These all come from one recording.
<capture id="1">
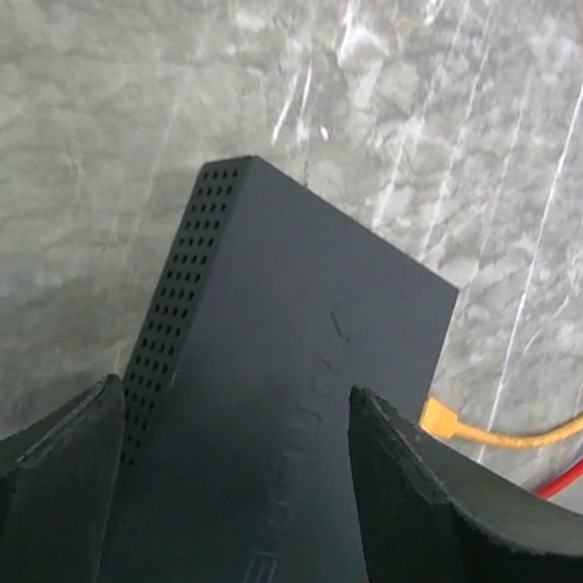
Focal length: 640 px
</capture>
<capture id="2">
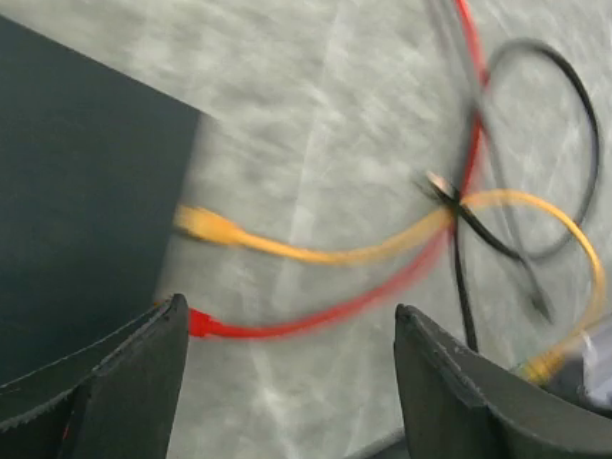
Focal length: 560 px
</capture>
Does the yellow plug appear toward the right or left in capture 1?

right

